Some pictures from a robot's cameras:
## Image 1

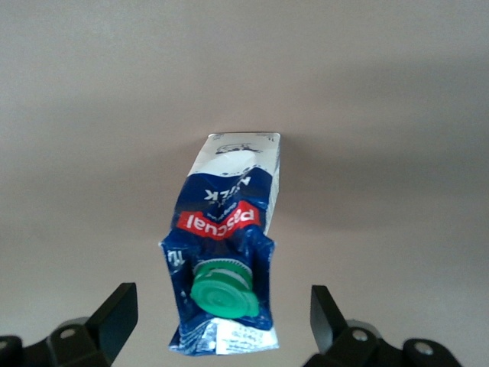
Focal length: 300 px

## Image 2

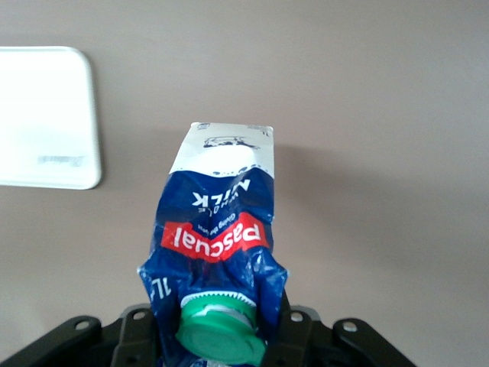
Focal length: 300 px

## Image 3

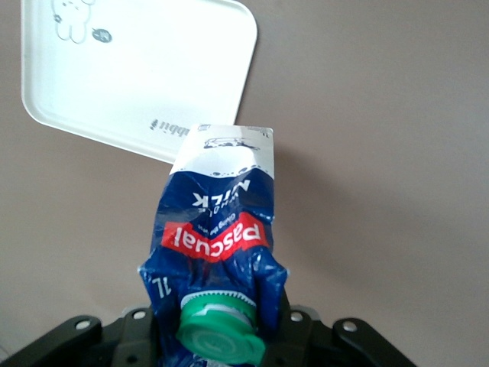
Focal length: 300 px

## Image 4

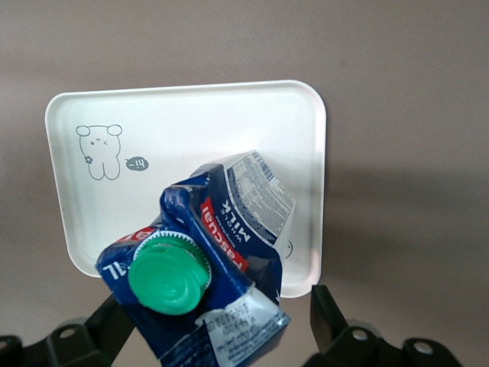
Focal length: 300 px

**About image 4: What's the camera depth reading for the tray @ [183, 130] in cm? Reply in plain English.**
I'd estimate 31.3 cm.

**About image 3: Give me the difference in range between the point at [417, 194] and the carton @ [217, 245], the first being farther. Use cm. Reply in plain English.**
Roughly 28.9 cm.

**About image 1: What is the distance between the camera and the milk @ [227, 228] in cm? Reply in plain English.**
It's 16.6 cm away.

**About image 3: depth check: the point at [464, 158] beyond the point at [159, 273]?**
Yes.

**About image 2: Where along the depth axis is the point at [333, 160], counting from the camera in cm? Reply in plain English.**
Roughly 43.1 cm from the viewpoint.

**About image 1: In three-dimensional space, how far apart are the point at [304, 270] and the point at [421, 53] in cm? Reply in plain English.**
The distance is about 26.9 cm.

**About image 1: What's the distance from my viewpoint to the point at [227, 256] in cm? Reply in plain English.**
The camera is 14.8 cm from the point at [227, 256].

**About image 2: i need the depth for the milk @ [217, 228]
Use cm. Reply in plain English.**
About 12.0 cm from the camera.

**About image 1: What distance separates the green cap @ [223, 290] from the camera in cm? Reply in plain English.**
It's about 14.0 cm away.

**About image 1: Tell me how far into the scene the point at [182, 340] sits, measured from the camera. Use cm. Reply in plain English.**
That's 15.6 cm.

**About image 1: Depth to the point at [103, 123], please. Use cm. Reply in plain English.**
32.2 cm, roughly.

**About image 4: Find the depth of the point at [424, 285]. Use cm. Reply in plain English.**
29.1 cm or so.

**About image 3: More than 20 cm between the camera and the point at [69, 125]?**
Yes.

